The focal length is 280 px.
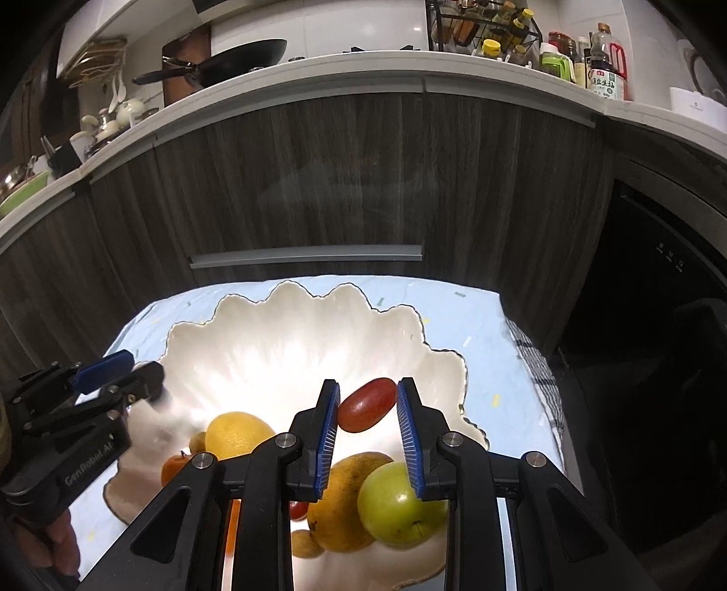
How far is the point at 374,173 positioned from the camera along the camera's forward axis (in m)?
0.463

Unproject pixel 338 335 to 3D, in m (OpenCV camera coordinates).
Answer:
(-0.026, 0.020, 0.251)

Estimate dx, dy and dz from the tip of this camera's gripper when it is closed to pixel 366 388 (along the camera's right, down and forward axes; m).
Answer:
(-0.002, -0.005, -0.013)

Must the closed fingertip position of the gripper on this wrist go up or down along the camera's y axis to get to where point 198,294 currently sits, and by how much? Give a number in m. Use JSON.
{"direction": "up", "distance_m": 0.065}

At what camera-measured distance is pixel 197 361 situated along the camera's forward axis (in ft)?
0.760

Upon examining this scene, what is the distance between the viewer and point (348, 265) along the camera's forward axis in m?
0.585

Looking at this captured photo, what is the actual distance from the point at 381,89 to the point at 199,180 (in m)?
0.412

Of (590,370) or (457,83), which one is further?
(590,370)

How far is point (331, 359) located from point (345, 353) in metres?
0.015

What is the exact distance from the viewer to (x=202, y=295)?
37.3 cm

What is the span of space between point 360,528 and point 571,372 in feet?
2.210

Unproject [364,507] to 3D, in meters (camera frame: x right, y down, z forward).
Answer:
(-0.002, 0.099, 0.119)

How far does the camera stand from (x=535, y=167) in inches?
16.00

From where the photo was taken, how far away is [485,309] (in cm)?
29.6

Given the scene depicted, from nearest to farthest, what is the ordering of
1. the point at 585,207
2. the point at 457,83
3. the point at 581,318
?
the point at 457,83, the point at 585,207, the point at 581,318

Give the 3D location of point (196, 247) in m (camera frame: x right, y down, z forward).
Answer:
(-0.421, -0.162, 0.586)

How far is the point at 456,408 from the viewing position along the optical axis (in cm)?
16.3

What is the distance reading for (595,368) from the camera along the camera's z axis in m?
0.460

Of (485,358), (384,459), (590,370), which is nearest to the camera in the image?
(384,459)

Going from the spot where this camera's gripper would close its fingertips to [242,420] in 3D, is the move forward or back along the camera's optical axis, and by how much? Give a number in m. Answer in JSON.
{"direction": "forward", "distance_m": 0.037}

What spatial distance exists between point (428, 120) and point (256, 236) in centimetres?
41.9

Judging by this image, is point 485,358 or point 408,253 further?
point 408,253

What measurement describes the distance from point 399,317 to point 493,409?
11.4cm

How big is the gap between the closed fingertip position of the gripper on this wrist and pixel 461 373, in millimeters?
73

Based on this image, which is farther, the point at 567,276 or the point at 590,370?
the point at 567,276

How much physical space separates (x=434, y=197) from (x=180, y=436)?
20.64 inches

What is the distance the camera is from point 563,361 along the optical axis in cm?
59.9
